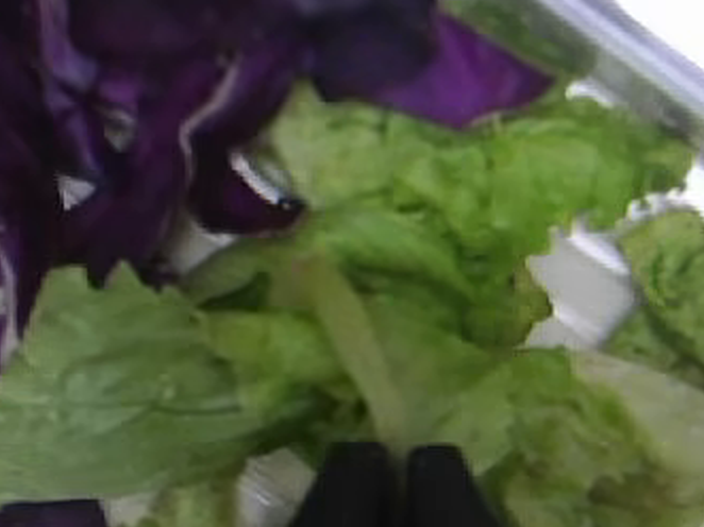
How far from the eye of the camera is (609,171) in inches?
5.95

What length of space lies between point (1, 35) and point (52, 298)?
0.135ft

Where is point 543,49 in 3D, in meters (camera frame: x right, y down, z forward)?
(0.028, -0.031, 0.150)

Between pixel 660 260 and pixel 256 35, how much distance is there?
7.1 cm

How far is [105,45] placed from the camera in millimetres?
155

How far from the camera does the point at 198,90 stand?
15.0cm

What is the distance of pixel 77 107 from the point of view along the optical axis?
160 mm

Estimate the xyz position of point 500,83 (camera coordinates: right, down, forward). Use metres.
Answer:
(0.022, -0.027, 0.153)

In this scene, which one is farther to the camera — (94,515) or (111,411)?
(94,515)

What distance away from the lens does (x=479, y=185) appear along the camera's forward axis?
15.1cm

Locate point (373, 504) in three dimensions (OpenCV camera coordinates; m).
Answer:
(0.002, 0.023, 0.101)

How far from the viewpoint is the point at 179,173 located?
160 millimetres

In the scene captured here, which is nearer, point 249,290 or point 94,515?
point 249,290

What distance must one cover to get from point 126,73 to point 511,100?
0.193ft

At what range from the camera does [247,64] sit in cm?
14.3

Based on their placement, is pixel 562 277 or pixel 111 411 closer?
pixel 111 411

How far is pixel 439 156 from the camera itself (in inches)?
5.98

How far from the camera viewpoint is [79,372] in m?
0.142

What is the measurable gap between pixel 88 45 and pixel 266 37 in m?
0.033

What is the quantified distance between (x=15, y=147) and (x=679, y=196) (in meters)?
0.099

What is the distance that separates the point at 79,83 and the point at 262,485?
0.073 meters
